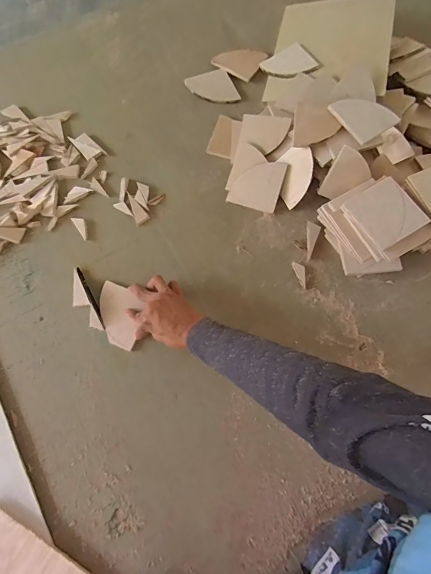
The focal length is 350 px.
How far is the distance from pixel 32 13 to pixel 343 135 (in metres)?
1.997

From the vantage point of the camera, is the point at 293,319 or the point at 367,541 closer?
the point at 367,541

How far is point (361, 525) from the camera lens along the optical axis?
0.461 metres

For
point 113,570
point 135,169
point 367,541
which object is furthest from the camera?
point 135,169

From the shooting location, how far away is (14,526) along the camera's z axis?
50.0 centimetres

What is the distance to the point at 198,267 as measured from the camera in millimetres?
655

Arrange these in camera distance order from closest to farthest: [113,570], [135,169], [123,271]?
[113,570], [123,271], [135,169]

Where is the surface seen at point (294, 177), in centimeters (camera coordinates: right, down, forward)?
(15.5, -21.3, 67.2)

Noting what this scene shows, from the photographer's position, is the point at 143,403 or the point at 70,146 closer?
the point at 143,403

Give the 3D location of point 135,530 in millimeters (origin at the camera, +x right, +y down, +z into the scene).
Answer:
(-121, 367, 520)

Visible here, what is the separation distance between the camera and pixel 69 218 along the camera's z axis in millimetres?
672

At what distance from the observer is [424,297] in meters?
0.643

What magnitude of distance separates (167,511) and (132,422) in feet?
0.468

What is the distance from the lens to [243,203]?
69.3 cm

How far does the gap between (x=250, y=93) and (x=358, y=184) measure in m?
0.333

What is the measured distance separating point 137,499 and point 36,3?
7.574 ft

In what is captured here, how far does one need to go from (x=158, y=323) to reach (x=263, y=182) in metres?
0.350

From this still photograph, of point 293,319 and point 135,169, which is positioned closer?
point 293,319

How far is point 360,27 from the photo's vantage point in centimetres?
77.3

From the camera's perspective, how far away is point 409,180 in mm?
576

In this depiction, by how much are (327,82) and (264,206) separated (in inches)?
11.32

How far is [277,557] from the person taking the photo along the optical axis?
508 mm

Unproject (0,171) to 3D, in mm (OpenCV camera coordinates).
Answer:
(-433, -234, 696)
